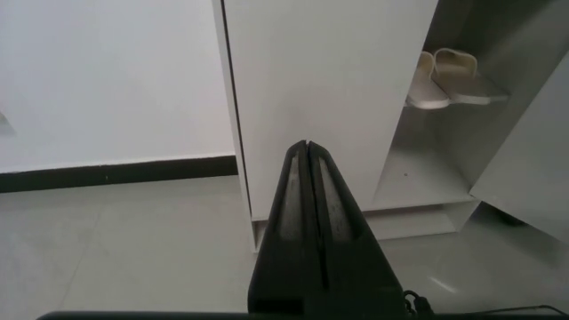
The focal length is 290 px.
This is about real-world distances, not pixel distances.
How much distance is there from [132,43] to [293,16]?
0.44 metres

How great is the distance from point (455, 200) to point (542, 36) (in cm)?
34.9

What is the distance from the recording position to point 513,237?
0.76 metres

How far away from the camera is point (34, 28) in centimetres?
57.0

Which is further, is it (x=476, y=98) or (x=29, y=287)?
(x=29, y=287)

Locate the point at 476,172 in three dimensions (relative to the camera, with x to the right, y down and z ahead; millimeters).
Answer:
(439, 19, 654)

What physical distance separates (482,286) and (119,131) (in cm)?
96.7

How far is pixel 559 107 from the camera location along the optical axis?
1.538ft

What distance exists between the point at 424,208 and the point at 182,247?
2.114 ft

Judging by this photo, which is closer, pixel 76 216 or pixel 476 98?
pixel 476 98

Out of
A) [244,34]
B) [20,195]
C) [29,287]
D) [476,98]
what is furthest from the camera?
[20,195]

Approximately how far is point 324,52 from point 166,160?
618 mm

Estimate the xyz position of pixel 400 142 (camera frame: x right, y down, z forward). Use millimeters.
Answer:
(315, -57, 781)

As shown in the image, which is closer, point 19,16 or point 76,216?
point 19,16

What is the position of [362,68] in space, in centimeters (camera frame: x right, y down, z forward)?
(10.5, -12.6, 38.7)

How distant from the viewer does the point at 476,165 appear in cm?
65.7

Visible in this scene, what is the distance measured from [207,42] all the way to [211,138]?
0.863ft

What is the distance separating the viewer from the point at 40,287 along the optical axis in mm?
663

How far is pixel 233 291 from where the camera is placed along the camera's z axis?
0.66 meters

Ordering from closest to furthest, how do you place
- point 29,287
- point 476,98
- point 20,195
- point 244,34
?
point 244,34
point 476,98
point 29,287
point 20,195

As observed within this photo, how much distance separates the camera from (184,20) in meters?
0.59

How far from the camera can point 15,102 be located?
668 millimetres

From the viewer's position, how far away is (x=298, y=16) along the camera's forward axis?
1.072 feet
